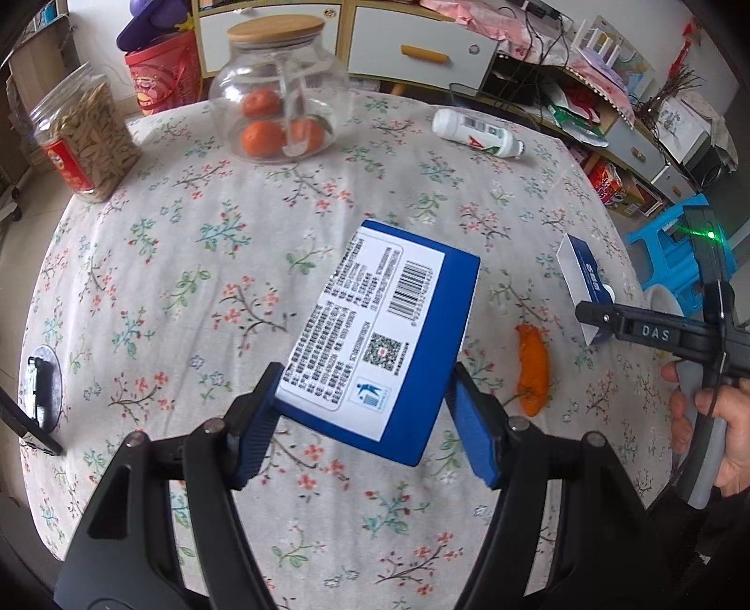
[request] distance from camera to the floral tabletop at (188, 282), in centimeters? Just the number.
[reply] 18.4
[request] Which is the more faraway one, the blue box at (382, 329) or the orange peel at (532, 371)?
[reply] orange peel
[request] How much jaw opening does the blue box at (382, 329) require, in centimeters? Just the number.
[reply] 5.4
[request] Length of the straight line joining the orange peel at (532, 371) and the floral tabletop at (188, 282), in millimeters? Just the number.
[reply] 257
